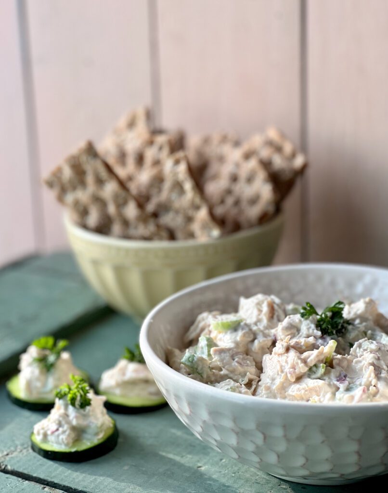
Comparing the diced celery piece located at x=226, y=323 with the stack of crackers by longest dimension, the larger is the stack of crackers.
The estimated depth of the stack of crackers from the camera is 65 cm.
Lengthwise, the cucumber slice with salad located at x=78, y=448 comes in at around 4 cm.
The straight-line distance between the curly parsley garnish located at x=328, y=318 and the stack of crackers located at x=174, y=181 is 17 cm.
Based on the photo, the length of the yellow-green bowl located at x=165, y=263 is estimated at 12 cm.
